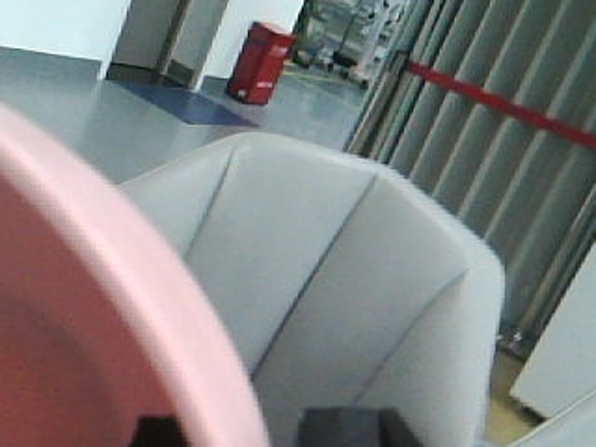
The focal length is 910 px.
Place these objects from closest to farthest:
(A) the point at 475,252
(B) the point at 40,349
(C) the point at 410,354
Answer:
(B) the point at 40,349
(C) the point at 410,354
(A) the point at 475,252

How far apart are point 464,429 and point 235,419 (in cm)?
74.4

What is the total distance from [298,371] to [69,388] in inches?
32.28

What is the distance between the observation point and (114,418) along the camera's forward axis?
138 mm

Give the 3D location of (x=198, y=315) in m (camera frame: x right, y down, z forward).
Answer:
(-0.011, 0.010, 0.101)

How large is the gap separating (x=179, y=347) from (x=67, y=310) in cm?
5.5

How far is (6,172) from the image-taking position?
0.087 meters

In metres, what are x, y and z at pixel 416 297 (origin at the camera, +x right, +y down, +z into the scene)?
(0.117, 0.073, 0.906)

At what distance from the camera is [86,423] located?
0.467ft

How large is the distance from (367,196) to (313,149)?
8.1cm

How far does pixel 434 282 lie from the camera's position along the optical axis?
908 millimetres

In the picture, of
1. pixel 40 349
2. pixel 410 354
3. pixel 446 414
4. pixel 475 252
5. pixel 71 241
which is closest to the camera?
pixel 71 241

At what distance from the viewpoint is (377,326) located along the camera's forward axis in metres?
0.916

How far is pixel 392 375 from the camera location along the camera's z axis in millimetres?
879

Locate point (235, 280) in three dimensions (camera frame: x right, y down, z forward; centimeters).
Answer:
(-6.7, 6.1, 97.5)

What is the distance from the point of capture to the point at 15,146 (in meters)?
0.088

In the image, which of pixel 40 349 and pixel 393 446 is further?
pixel 40 349

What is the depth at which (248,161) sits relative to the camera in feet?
3.230

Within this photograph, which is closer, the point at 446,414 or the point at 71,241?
the point at 71,241

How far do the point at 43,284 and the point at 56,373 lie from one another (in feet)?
0.055

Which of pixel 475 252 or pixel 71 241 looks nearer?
pixel 71 241

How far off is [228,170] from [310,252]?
12.5cm

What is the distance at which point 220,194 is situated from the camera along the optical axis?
976mm
